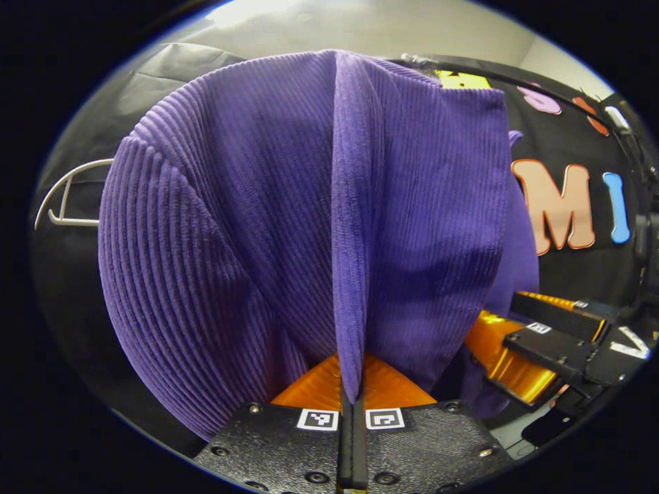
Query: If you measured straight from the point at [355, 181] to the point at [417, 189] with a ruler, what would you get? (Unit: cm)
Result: About 4.3 cm.
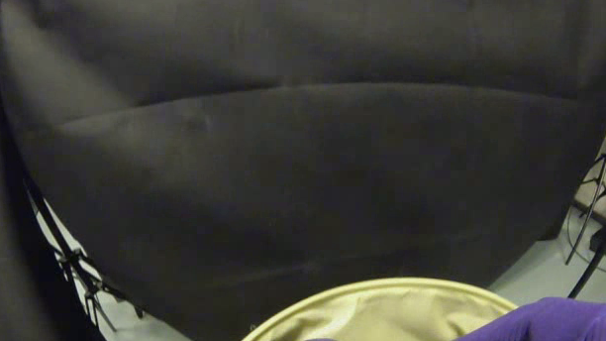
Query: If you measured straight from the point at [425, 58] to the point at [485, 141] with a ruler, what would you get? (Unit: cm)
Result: About 20.6 cm.
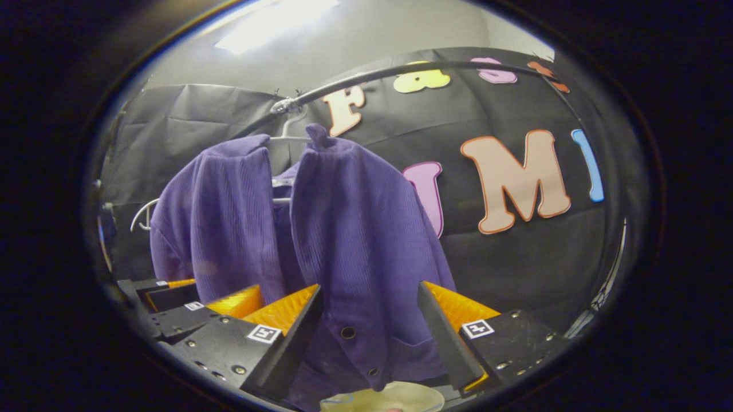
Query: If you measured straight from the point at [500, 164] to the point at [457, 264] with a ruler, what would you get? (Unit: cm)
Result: About 35.7 cm.
